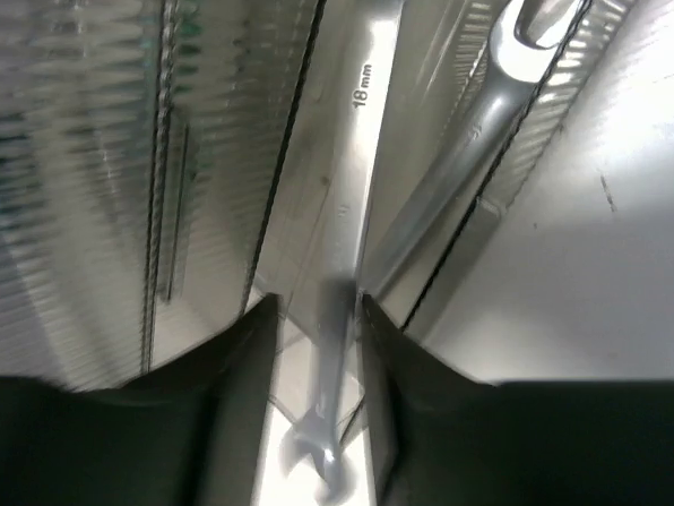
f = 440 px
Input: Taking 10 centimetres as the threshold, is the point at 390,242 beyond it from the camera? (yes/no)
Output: Yes
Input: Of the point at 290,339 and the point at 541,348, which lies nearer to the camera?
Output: The point at 541,348
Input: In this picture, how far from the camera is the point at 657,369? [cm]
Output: About 15.6 centimetres
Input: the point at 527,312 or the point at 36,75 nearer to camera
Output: The point at 36,75
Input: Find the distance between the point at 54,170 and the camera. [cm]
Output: About 11.7 centimetres
